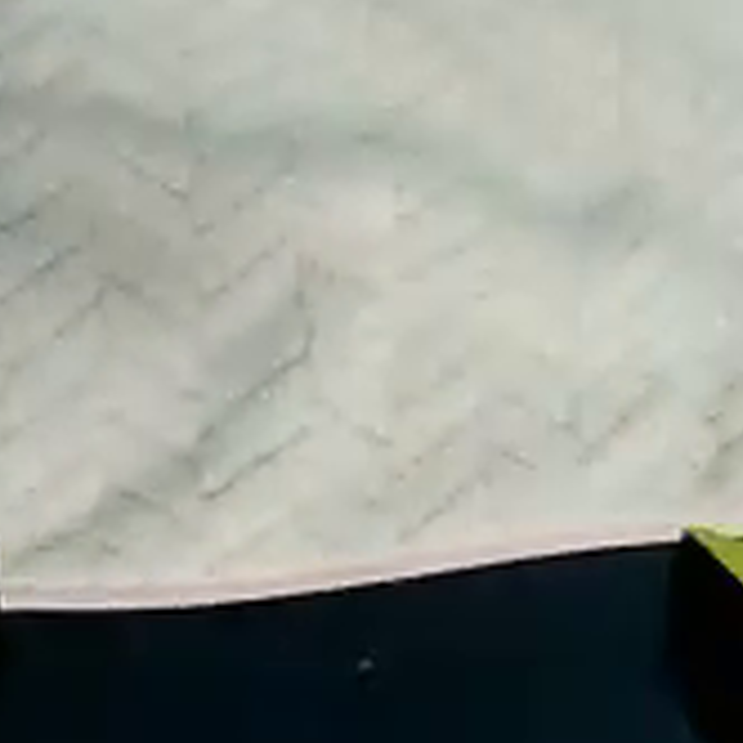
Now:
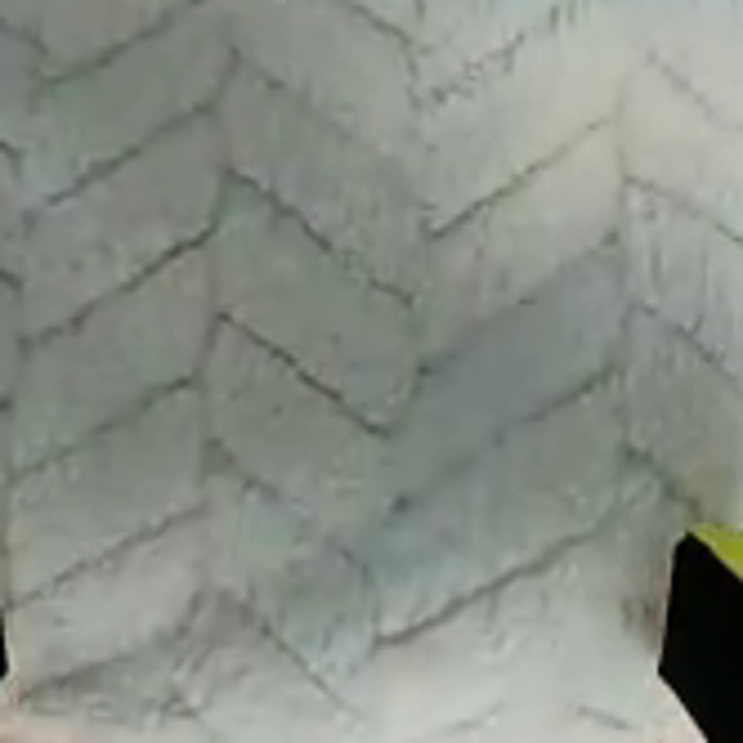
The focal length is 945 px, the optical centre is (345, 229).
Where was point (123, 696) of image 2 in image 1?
[74, 554]
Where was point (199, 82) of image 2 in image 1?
[84, 228]
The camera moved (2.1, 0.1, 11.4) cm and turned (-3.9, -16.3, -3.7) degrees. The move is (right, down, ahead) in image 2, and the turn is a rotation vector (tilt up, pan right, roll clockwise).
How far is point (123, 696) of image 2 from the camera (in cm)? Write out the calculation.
In image 1: (74, 554)
Lens distortion: too large to triangulate
Estimated depth ≈ 10.5 cm
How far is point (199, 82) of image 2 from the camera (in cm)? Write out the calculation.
In image 1: (84, 228)
Lens distortion: small
Without the rotation = (84, 228) rotated by (3.9, 16.3, 3.7) degrees = (361, 157)
Shift in x = 361 − 199 = 162 px
Pixels from centre = 361 − 345 = 16 px
Depth = (focal length × move right − pixels from centre × move ahead) ÷ shift = (945 × 2.1 − 16 × 11.4) ÷ 162 = (1984.5 − 182.4) ÷ 162 = 1802.1 ÷ 162 = 11.1 cm
